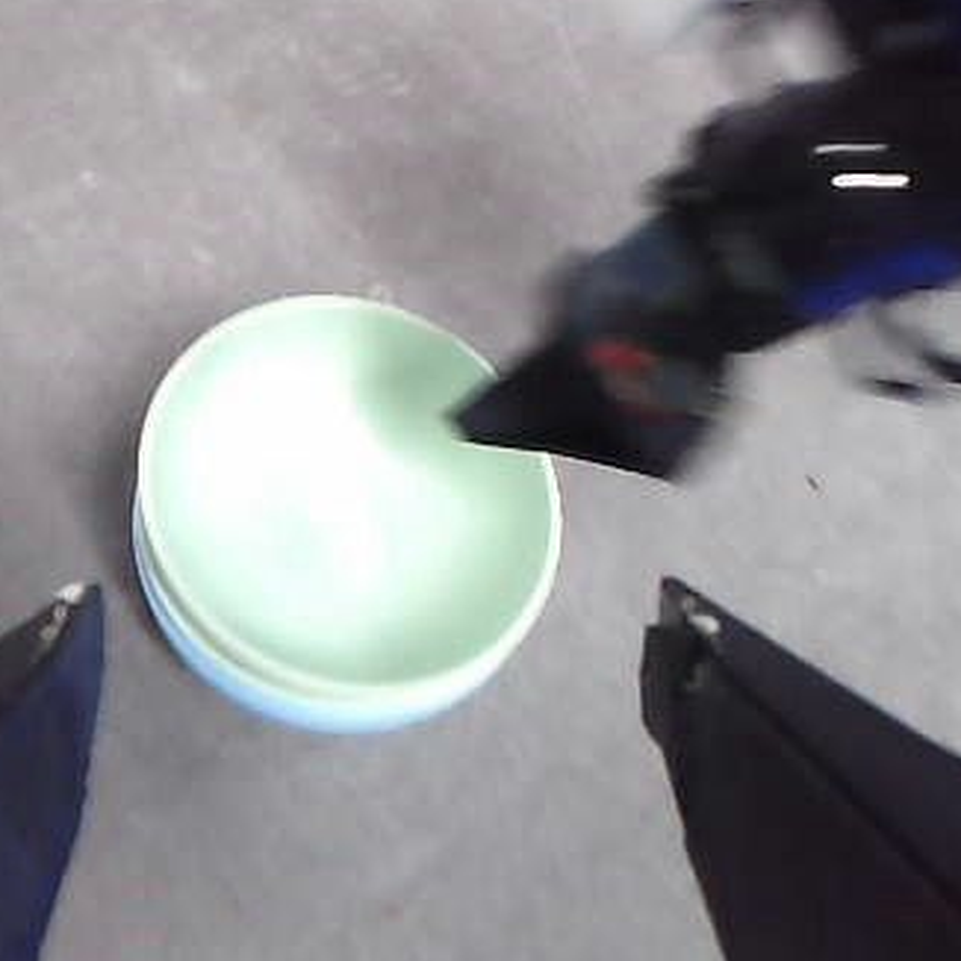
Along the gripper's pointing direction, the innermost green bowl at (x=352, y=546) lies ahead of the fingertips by 32.8 cm.
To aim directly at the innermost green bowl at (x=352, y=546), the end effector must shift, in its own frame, down.
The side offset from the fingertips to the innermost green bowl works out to 1.1 cm to the left.
